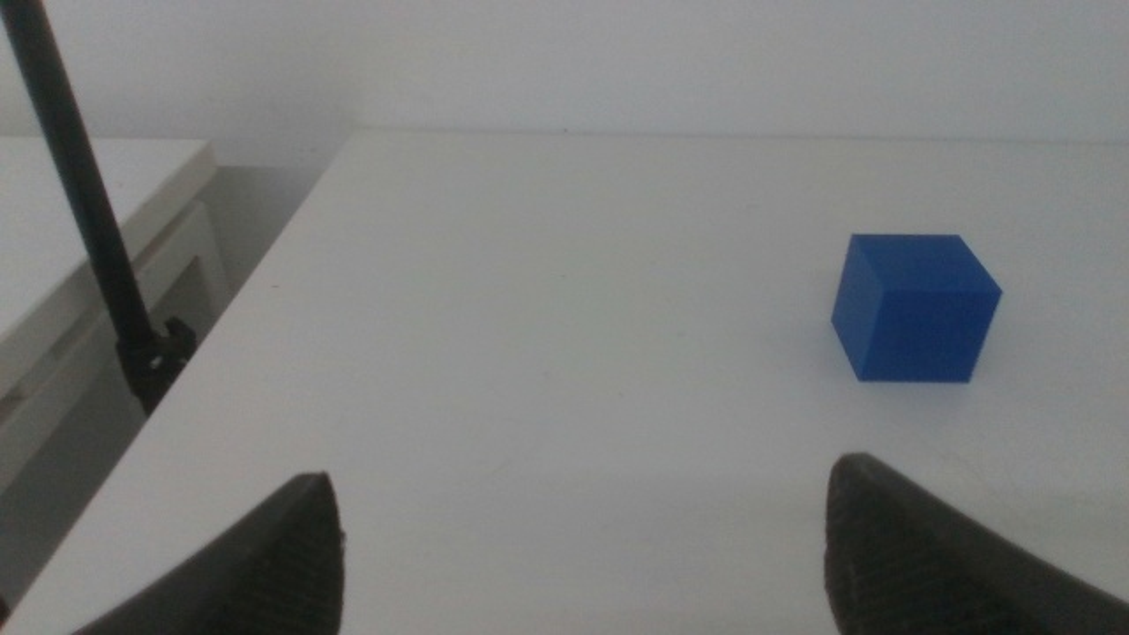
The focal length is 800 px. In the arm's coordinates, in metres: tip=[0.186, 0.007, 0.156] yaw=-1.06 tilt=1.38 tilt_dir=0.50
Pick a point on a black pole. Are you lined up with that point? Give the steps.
Black pole: pixel (89, 210)
Where the gripper would land if lowered vertically: below the picture
Gap right in the picture ≈ -0.246 m
Gap up in the picture ≈ 0.299 m
Picture right, in the arm's axes = (cos(yaw), sin(yaw)) = (cos(-1.06), sin(-1.06)) = (0.489, -0.872)
Picture up, in the arm's axes = (-sin(yaw), cos(yaw)) = (0.872, 0.489)
Move = gap right × picture right + gap up × picture up = -0.246 × (0.489, -0.872) + 0.299 × (0.872, 0.489) = (0.140, 0.361) m
New position = tip + move = (0.186, 0.007) + (0.140, 0.361) = (0.326, 0.368) m
Length of the move = √(0.140² + 0.361²) = 0.387 m
Lined up (within 0.02 m)? 0.387 ≥ 0.02, so no
